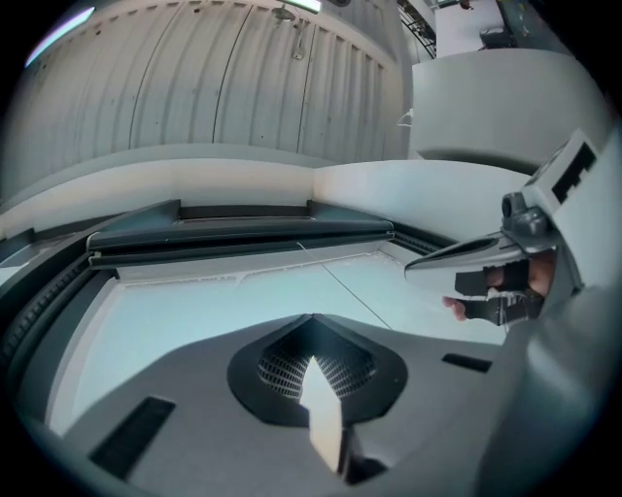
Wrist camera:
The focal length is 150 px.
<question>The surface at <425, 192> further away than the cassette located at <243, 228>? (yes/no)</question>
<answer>Yes</answer>
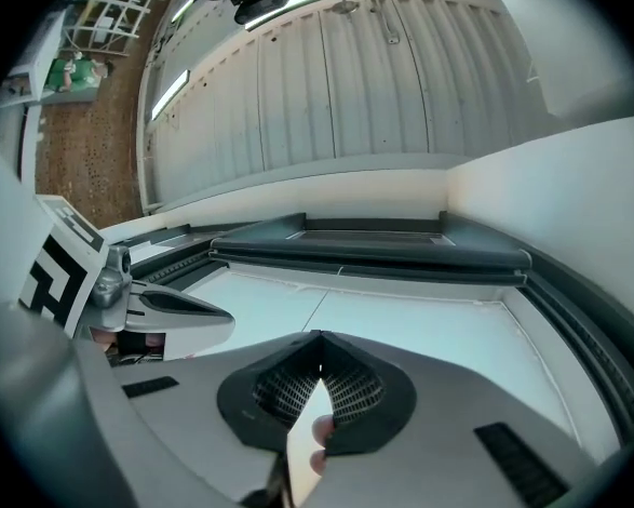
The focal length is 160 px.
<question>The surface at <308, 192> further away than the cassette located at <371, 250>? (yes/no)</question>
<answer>Yes</answer>
